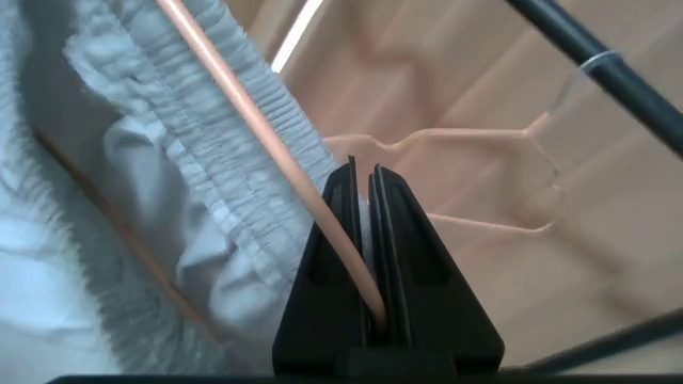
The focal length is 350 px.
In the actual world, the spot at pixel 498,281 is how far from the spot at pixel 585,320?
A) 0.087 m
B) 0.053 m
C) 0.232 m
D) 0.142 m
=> D
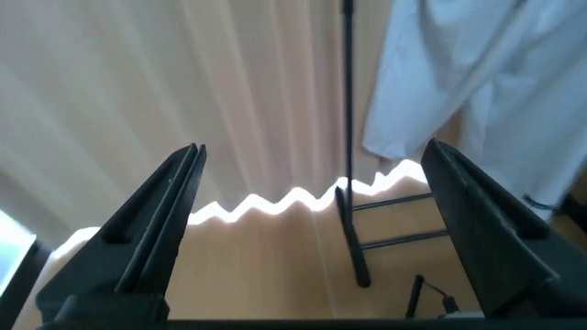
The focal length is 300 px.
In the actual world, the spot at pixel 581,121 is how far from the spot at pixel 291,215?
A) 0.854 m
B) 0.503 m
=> A
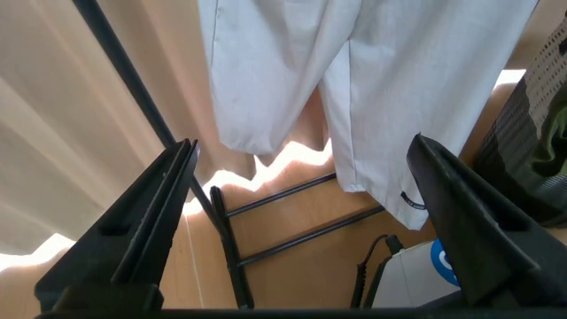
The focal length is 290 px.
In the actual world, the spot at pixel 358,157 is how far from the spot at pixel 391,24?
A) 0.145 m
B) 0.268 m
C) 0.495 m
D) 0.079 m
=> B
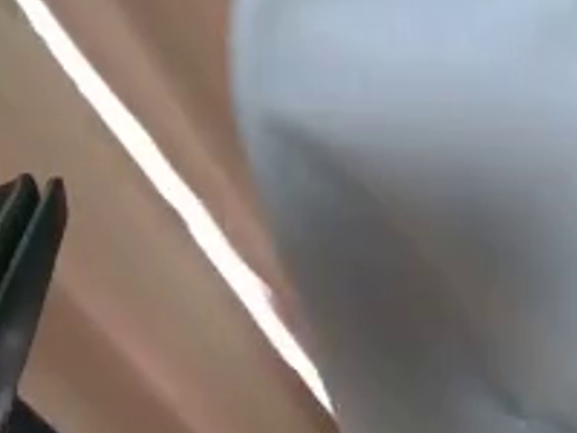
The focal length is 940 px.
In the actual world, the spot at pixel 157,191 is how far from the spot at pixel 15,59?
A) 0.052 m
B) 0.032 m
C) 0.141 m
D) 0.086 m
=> C
